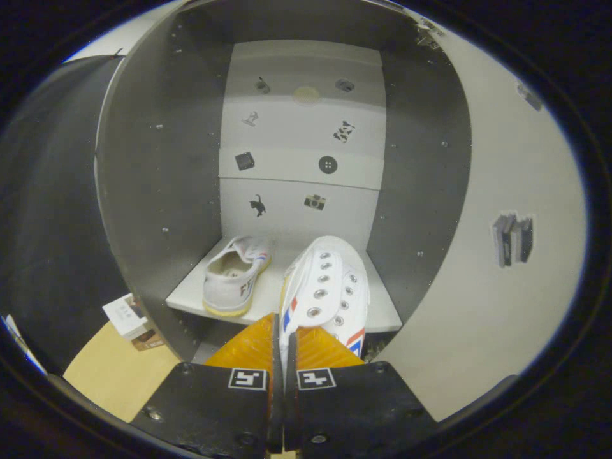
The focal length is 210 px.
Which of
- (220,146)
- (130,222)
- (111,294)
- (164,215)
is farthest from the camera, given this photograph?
(111,294)

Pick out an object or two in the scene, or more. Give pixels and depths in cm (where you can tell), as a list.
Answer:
- tan floor [114,376]
- shoe cabinet [152,192]: 20.7 cm
- open cabinet door [496,254]
- white canvas shoe [232,280]: 22.8 cm

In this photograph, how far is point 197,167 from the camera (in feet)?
1.05

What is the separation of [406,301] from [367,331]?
0.237 ft

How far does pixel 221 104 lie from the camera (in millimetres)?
358

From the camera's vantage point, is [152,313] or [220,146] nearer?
[152,313]

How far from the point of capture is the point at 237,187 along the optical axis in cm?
44.0

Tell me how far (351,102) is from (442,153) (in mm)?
277

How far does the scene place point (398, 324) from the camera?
0.24 m

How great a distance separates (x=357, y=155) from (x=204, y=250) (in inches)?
15.39

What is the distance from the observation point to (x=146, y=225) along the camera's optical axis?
0.20 meters

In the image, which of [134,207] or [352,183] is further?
[352,183]

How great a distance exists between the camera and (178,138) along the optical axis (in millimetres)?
241

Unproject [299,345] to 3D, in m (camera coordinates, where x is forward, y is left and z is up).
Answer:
(0.103, 0.002, -0.076)

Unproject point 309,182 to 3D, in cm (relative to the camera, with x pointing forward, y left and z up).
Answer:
(43.8, -0.9, 11.7)

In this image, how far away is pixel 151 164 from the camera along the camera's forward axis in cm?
19.3

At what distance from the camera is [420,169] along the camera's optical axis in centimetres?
25.9

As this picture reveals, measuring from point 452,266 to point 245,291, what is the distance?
24.2cm
